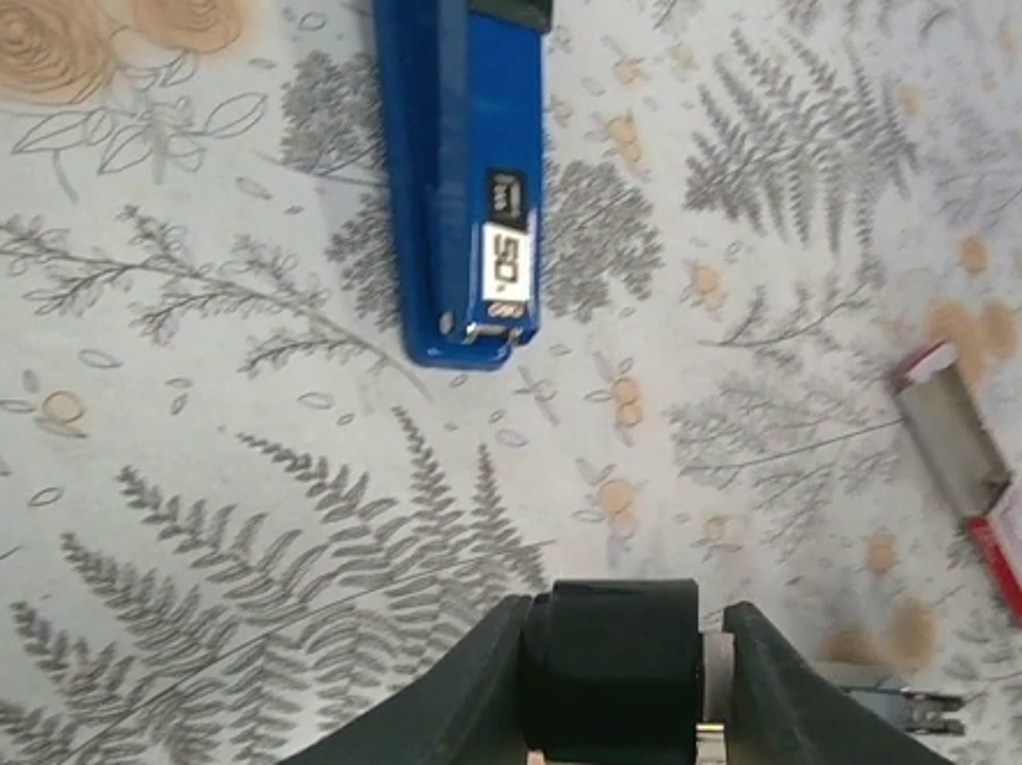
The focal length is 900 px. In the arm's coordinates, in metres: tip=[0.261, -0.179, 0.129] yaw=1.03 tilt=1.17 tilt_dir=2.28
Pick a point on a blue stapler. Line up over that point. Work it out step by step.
Blue stapler: at (463, 146)
Spot straight below the gripper: (624, 616)
Error right in the picture ≈ 0.002 m
Error up in the picture ≈ 0.126 m
Picture right, in the arm's axes = (cos(yaw), sin(yaw)) = (cos(1.03), sin(1.03)) = (0.515, 0.857)
Picture up, in the arm's axes = (-sin(yaw), cos(yaw)) = (-0.857, 0.515)
Move = error right × picture right + error up × picture up = 0.002 × (0.515, 0.857) + 0.126 × (-0.857, 0.515) = (-0.107, 0.067) m
Target = tip + move = (0.261, -0.179) + (-0.107, 0.067) = (0.154, -0.112) m
Distance to move = √((-0.107)² + 0.067²) = 0.126 m
Lined up already (within 0.02 m)? 0.126 ≥ 0.02, so no
